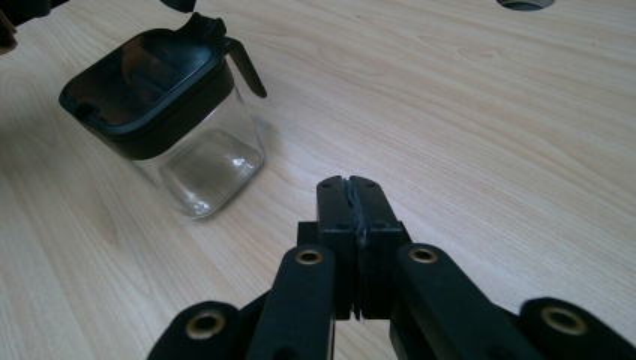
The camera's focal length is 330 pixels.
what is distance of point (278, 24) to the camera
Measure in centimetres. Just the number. 35.2
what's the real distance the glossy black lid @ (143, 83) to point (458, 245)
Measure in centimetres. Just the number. 18.7
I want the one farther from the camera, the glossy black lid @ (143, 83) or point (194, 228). point (194, 228)
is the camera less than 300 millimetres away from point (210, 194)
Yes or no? yes
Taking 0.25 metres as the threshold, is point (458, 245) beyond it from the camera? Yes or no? no
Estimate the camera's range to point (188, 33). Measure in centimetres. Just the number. 18.3
